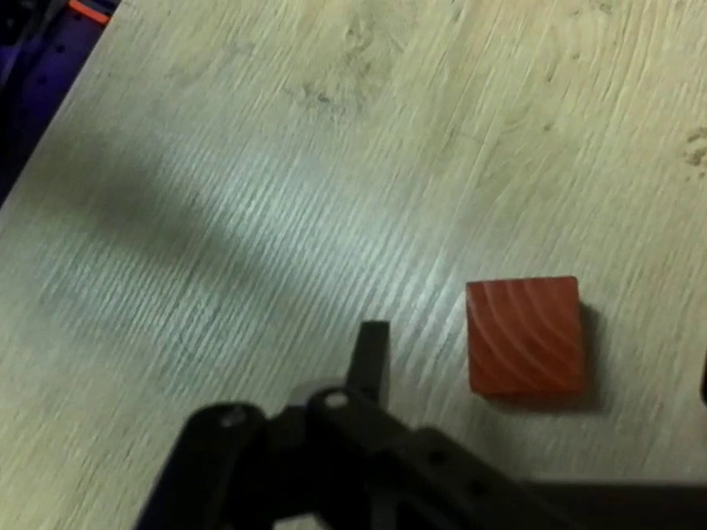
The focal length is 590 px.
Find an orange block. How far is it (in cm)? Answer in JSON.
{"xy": [526, 352], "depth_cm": 21.2}
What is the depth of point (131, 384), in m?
0.27
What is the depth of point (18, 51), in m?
0.39
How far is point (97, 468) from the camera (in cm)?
26.3
